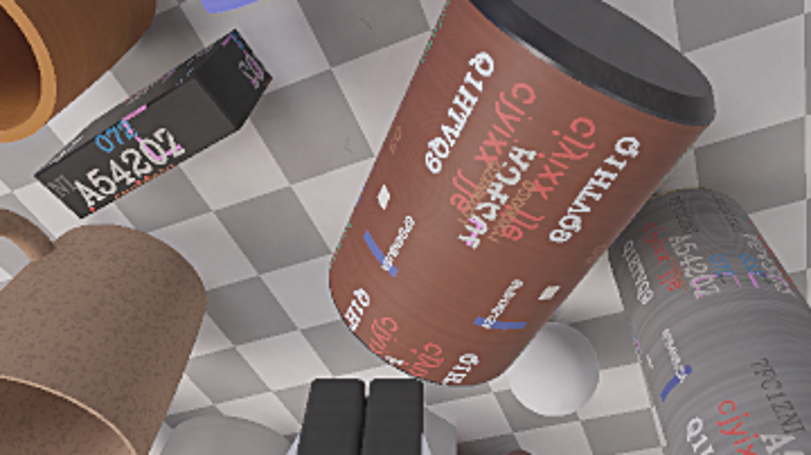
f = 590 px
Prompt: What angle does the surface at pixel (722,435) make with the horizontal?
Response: 90°.

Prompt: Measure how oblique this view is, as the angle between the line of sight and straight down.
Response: 37°.

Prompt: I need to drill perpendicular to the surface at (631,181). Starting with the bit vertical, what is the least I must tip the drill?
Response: 28°.

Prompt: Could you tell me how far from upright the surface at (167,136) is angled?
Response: 90°.

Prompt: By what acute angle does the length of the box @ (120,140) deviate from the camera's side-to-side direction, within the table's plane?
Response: 31°.

